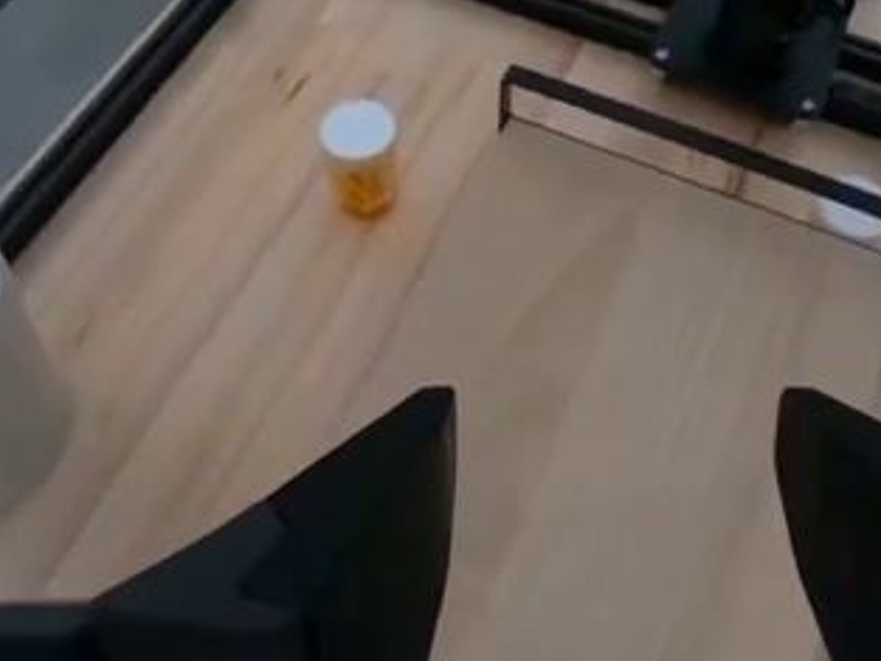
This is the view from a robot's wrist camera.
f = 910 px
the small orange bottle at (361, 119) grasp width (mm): 40
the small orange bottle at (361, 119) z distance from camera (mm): 538
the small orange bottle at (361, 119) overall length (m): 0.07
